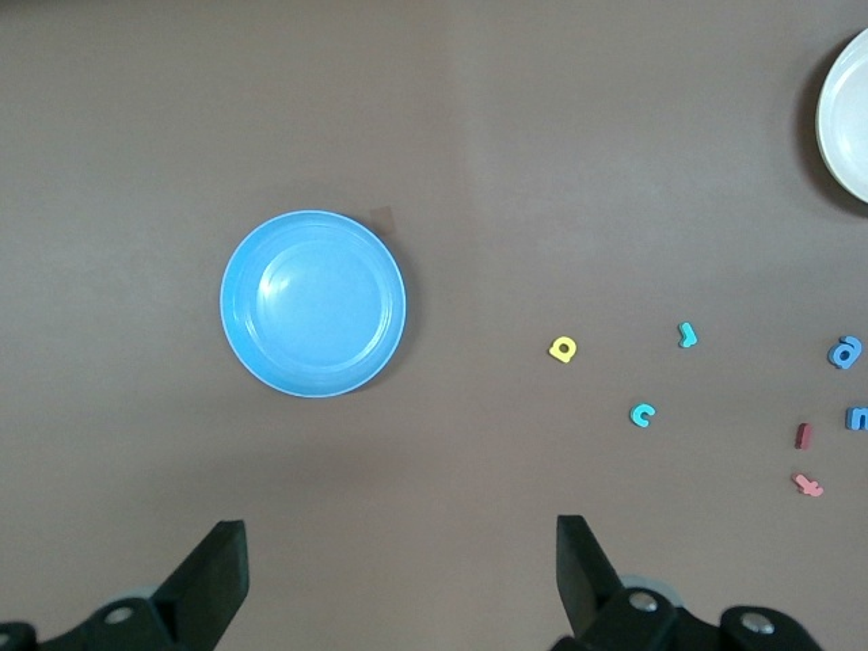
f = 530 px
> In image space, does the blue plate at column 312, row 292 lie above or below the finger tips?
above
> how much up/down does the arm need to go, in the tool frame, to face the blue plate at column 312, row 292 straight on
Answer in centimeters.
6.9 cm up
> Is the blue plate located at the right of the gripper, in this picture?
nope
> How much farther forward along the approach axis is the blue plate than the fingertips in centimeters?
41.7 cm
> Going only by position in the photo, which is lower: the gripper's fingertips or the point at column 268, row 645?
the point at column 268, row 645
